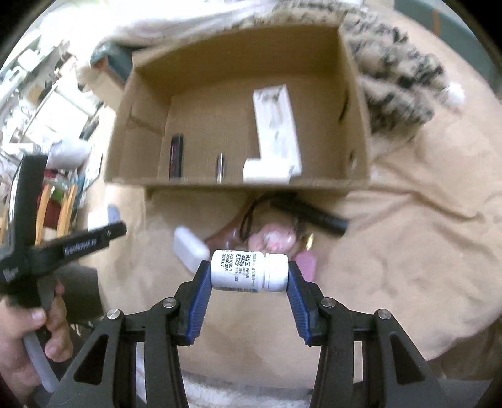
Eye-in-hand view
Need to know how long the small white bottle at [241, 271] is before moving on. -> about 0.043 m
So how far away from us is the small white bottle at [241, 271] in this picture? -> about 0.104 m
How far off is the cardboard box at [194, 89] from whoever took this picture? -> about 0.267 m
I want to know how far the small white bottle at [241, 271] is from the cardboard box at [194, 89]. -> about 0.309 m
